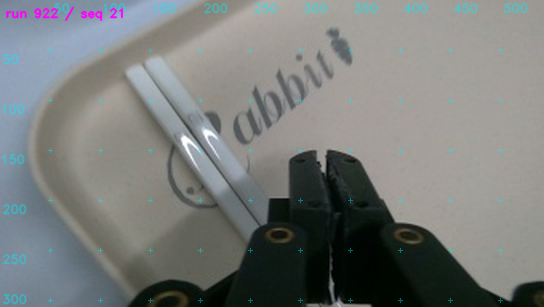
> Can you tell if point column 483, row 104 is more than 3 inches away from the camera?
Yes
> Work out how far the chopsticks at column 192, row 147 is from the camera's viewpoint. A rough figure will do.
~5 inches
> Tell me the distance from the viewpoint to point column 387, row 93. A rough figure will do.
~6 inches
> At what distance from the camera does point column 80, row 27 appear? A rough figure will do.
~6 inches
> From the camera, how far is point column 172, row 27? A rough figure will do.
~6 inches
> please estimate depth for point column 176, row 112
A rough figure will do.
~5 inches
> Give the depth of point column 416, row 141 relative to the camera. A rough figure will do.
~6 inches
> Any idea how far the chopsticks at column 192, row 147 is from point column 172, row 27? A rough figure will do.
~2 inches
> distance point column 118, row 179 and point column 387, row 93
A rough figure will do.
~5 inches
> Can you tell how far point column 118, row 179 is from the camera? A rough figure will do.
~5 inches
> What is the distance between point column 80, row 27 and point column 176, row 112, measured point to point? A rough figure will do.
~2 inches
